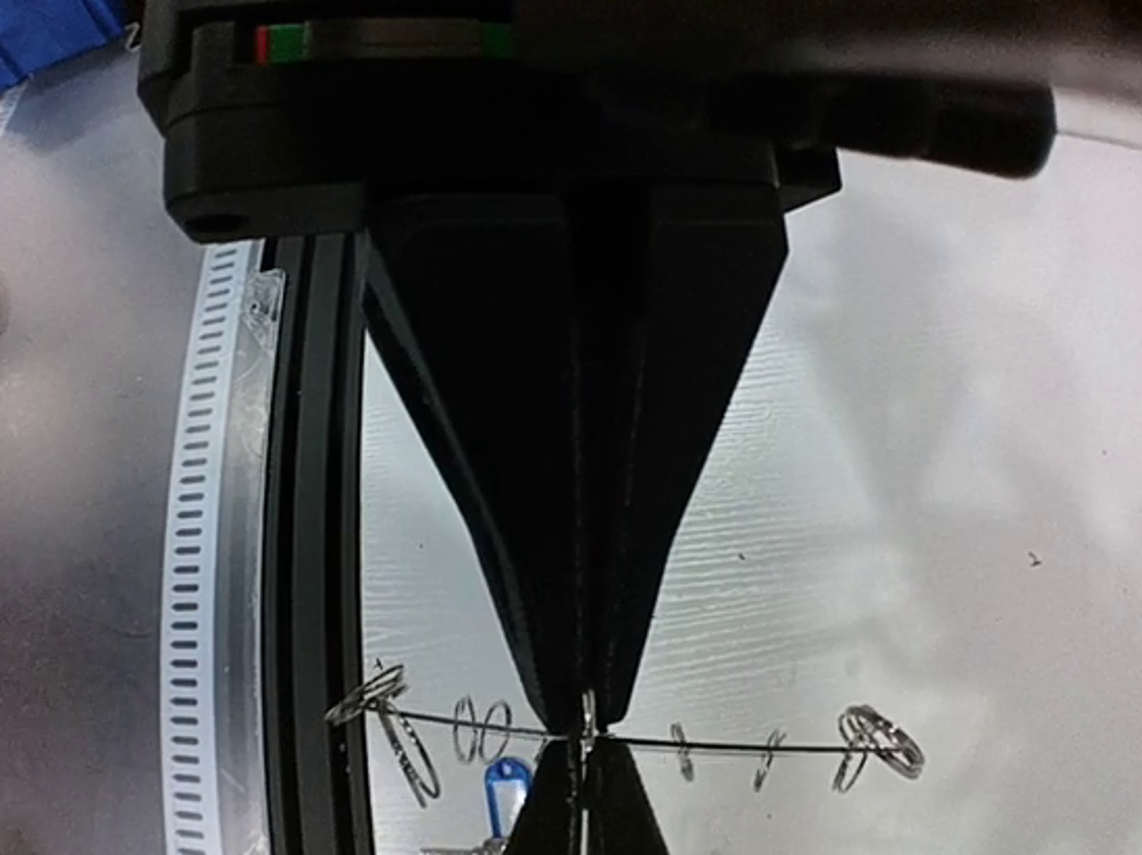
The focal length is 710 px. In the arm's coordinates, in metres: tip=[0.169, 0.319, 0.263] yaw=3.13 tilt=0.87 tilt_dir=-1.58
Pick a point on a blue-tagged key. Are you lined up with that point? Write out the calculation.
Blue-tagged key: pixel (508, 779)
Where the gripper would land if lowered vertically: (588, 721)
Error right in the image ≈ -0.039 m
Error up in the image ≈ -0.030 m
Image right, in the arm's axes = (cos(yaw), sin(yaw)) = (cos(3.13), sin(3.13)) = (-1.000, 0.012)
Image up, in the arm's axes = (-sin(yaw), cos(yaw)) = (-0.012, -1.000)
Move = error right × image right + error up × image up = -0.039 × (-1.000, 0.012) + (-0.030) × (-0.012, -1.000) = (0.039, 0.030) m
Goal = tip + move = (0.169, 0.319) + (0.039, 0.030) = (0.208, 0.349) m
Distance to move = √(0.039² + 0.030²) = 0.049 m
Lined up (within 0.02 m)? 0.049 ≥ 0.02, so no
